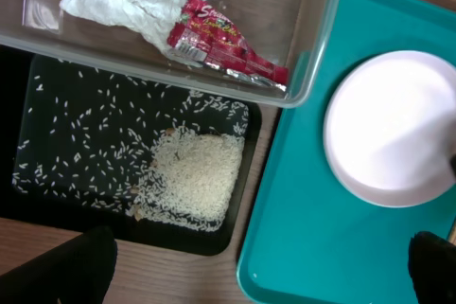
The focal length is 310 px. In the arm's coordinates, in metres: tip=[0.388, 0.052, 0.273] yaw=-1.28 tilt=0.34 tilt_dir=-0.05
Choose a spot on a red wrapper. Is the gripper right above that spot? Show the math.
Red wrapper: pixel (207, 40)
Spot straight below the gripper: (235, 130)
Gap right in the picture ≈ -0.030 m
Gap up in the picture ≈ 0.100 m
Picture right, in the arm's axes = (cos(yaw), sin(yaw)) = (cos(-1.28), sin(-1.28)) = (0.287, -0.958)
Picture up, in the arm's axes = (-sin(yaw), cos(yaw)) = (0.958, 0.287)
Move = gap right × picture right + gap up × picture up = -0.030 × (0.287, -0.958) + 0.100 × (0.958, 0.287) = (0.087, 0.057) m
Goal = tip + move = (0.388, 0.052) + (0.087, 0.057) = (0.475, 0.109) m
Length of the move = √(0.087² + 0.057²) = 0.104 m
Lined up (within 0.02 m)? 0.104 ≥ 0.02, so no
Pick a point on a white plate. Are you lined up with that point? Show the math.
White plate: pixel (402, 119)
Spot straight below the gripper: (235, 130)
Gap right in the picture ≈ 0.207 m
Gap up in the picture ≈ 0.014 m
Picture right, in the arm's axes = (cos(yaw), sin(yaw)) = (cos(-1.28), sin(-1.28)) = (0.287, -0.958)
Picture up, in the arm's axes = (-sin(yaw), cos(yaw)) = (0.958, 0.287)
Move = gap right × picture right + gap up × picture up = 0.207 × (0.287, -0.958) + 0.014 × (0.958, 0.287) = (0.073, -0.194) m
Goal = tip + move = (0.388, 0.052) + (0.073, -0.194) = (0.461, -0.142) m
Length of the move = √(0.073² + (-0.194)²) = 0.207 m
Lined up (within 0.02 m)? 0.207 ≥ 0.02, so no
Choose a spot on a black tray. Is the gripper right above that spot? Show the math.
Black tray: pixel (49, 210)
Spot straight below the gripper: (235, 130)
Gap right in the picture ≈ -0.216 m
Gap up in the picture ≈ -0.093 m
Picture right, in the arm's axes = (cos(yaw), sin(yaw)) = (cos(-1.28), sin(-1.28)) = (0.287, -0.958)
Picture up, in the arm's axes = (-sin(yaw), cos(yaw)) = (0.958, 0.287)
Move = gap right × picture right + gap up × picture up = -0.216 × (0.287, -0.958) + (-0.093) × (0.958, 0.287) = (-0.151, 0.180) m
Goal = tip + move = (0.388, 0.052) + (-0.151, 0.180) = (0.237, 0.232) m
Length of the move = √((-0.151)² + 0.180²) = 0.235 m
Lined up (within 0.02 m)? 0.235 ≥ 0.02, so no
